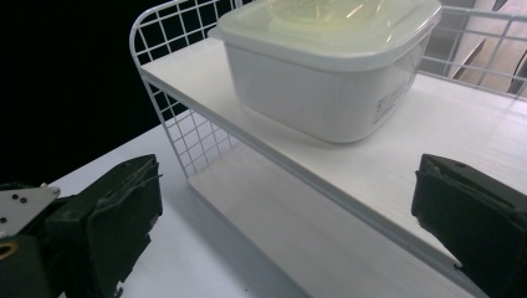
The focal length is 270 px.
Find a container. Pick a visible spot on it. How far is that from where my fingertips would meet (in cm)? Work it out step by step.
Where the fingertips would meet: pixel (284, 164), depth ≈ 11.2 cm
Container: pixel (323, 75), depth ≈ 13.9 cm
Ahead = object depth - fingertip depth = 13.9 - 11.2 = 2.7 cm
Right of the fingertips ≈ 2.2 cm
Down from the fingertips ≈ -4.4 cm
Total distance = √(ahead² + right² + down²) = √(2.7² + 2.2² + (-4.4)²) = 5.6 cm
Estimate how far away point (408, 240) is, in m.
0.128
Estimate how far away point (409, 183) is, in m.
0.146
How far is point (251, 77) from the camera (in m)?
0.183
